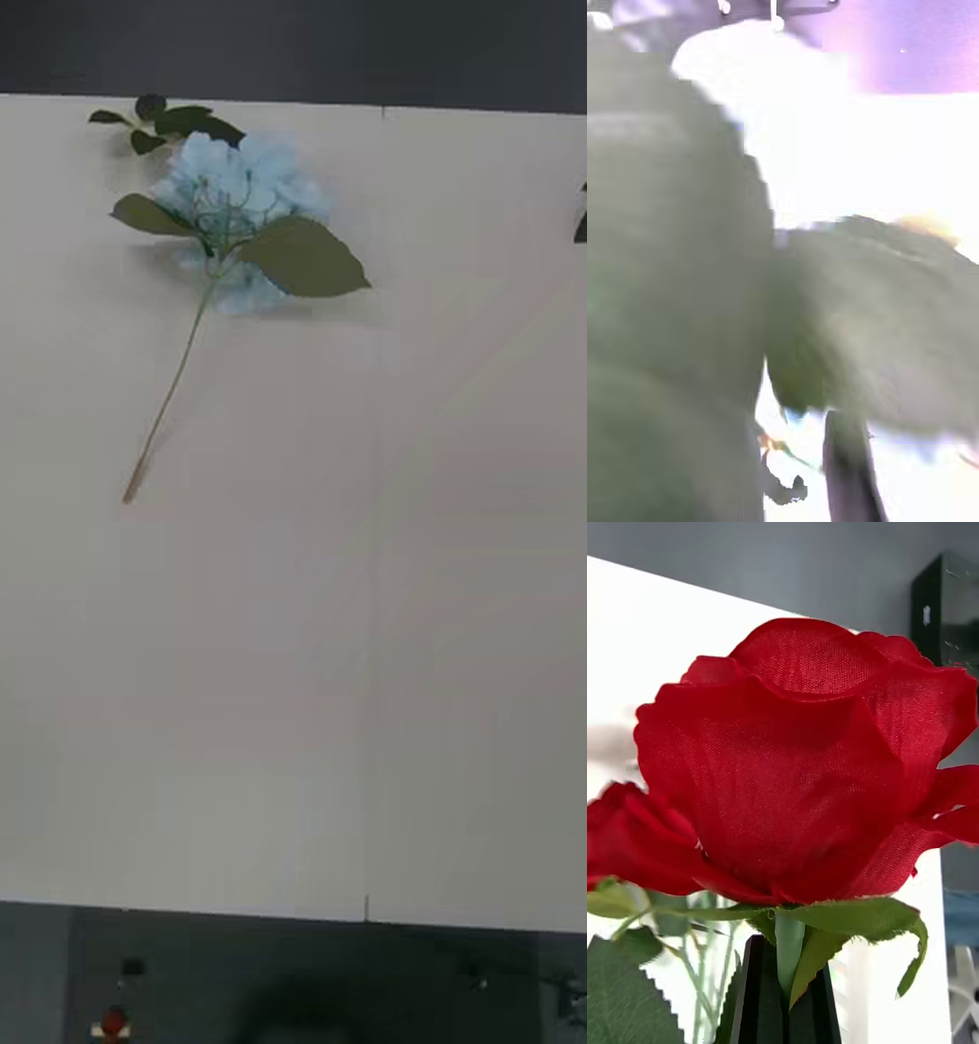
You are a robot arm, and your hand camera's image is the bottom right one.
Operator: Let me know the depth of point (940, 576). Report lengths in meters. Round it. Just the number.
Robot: 1.41
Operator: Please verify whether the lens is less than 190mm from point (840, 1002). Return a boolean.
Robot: False
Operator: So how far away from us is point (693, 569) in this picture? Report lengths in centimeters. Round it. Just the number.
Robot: 110
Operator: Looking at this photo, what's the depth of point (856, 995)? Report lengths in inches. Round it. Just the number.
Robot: 10
